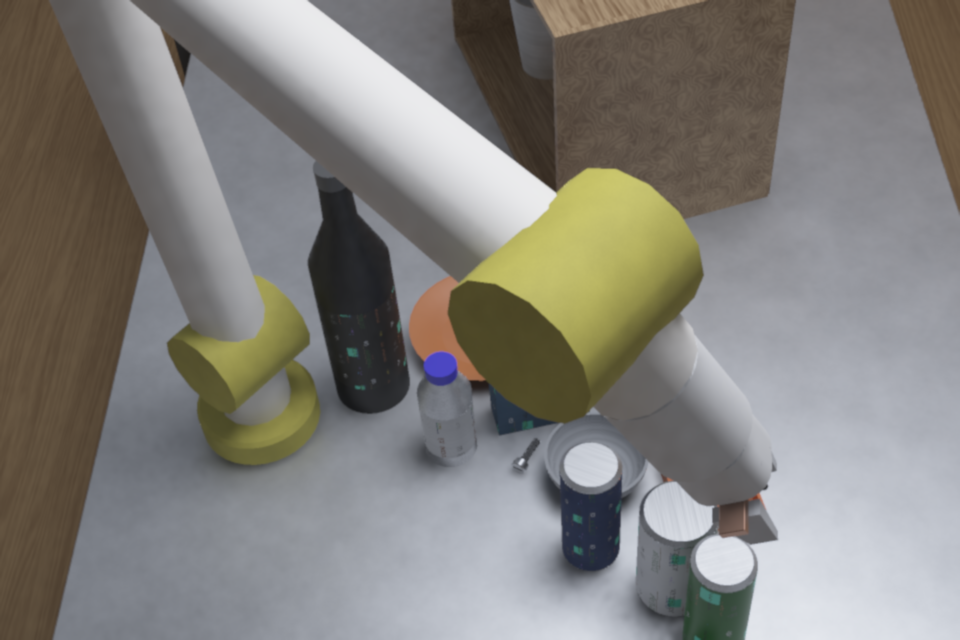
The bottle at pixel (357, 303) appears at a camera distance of 122 cm.
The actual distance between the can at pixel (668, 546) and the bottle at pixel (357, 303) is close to 36 cm.
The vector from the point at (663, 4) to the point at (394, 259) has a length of 41 cm.
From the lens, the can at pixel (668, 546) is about 108 cm away.
